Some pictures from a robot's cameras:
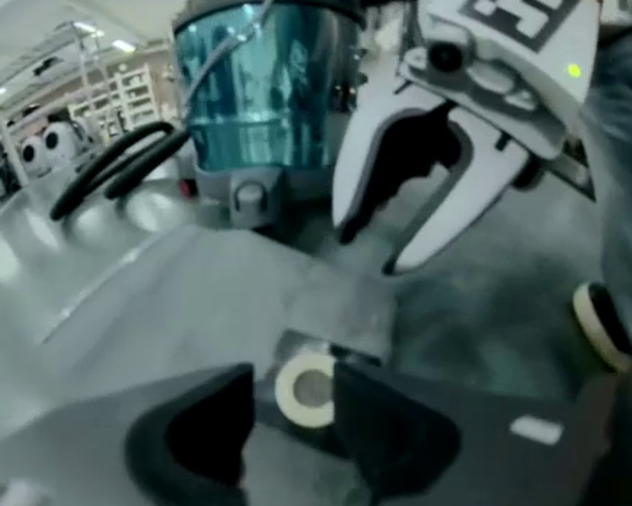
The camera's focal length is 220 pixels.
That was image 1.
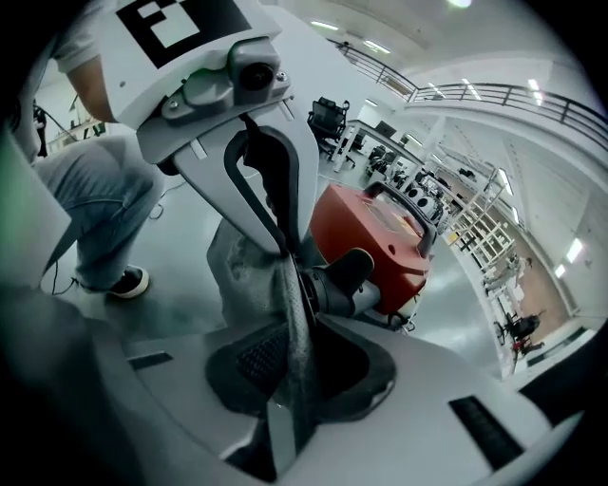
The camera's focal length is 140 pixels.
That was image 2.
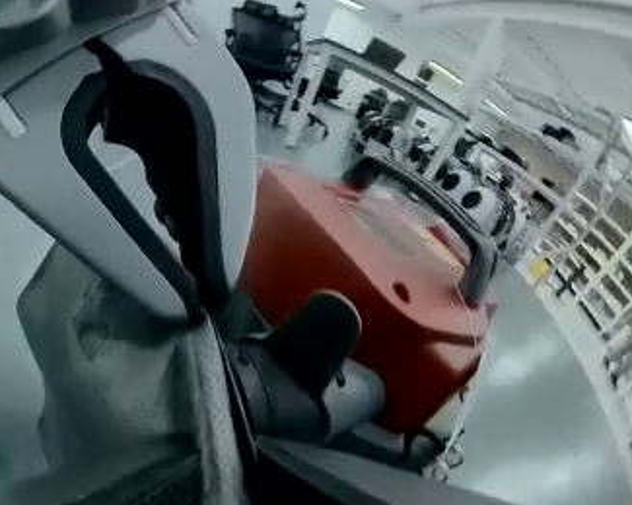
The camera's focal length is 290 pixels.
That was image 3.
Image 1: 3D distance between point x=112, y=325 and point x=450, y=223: 13.3 in
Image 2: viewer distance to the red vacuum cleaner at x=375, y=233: 5.7 in
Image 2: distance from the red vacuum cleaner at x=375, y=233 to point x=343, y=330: 4.2 in
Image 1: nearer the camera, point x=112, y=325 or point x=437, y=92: point x=437, y=92
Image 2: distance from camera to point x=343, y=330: 3.0 in
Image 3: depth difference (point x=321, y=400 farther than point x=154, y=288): 1.7 in
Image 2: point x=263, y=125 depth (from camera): 3.1 in
